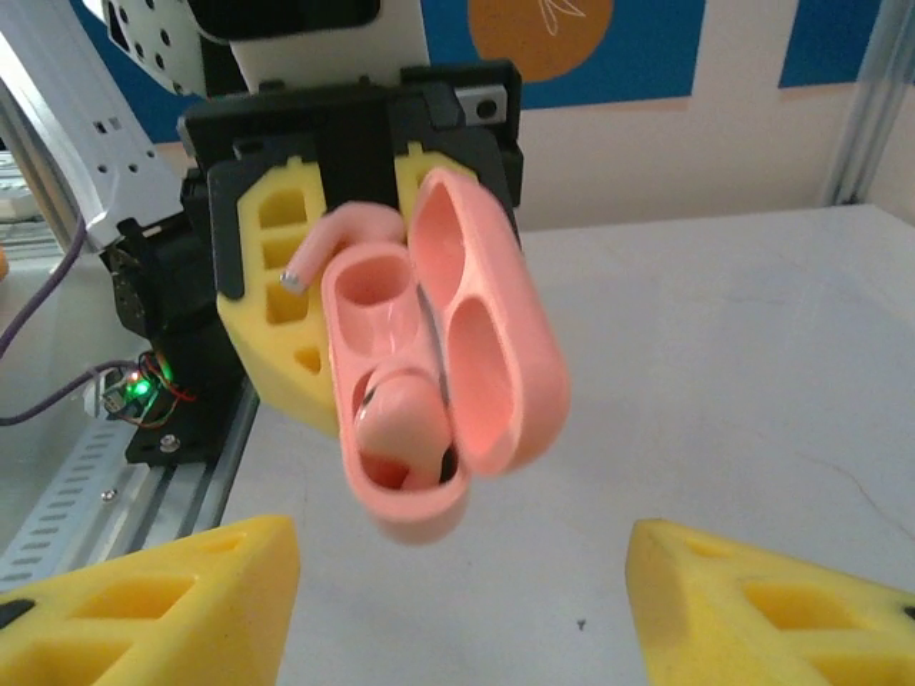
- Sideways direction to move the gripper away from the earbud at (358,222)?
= right
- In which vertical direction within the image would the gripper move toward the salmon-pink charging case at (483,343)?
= up
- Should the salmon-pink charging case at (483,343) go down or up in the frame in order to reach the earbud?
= up
